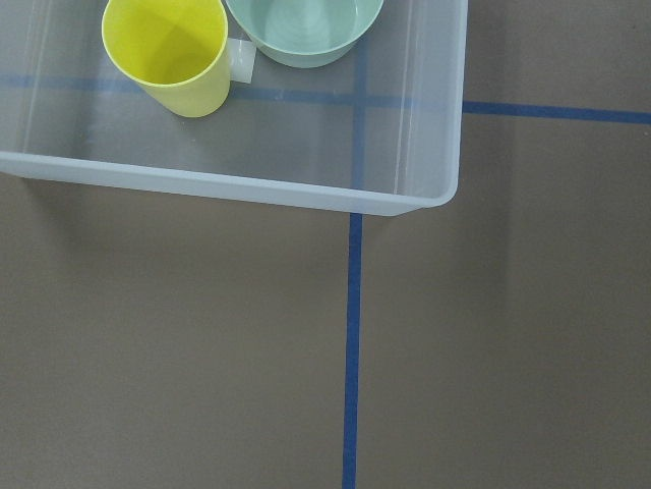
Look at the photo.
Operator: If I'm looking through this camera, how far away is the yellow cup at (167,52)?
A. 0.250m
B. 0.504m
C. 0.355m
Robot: C
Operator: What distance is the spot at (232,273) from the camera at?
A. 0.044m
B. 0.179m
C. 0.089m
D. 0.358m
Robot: D
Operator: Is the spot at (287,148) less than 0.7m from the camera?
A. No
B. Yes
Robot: B
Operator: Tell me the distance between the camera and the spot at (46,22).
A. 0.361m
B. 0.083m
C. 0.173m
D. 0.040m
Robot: A
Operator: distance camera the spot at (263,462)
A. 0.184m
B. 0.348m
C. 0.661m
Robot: B
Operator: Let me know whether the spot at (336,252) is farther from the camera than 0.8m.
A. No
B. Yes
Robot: A
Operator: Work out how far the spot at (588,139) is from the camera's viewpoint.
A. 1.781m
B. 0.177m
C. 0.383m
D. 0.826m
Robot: C
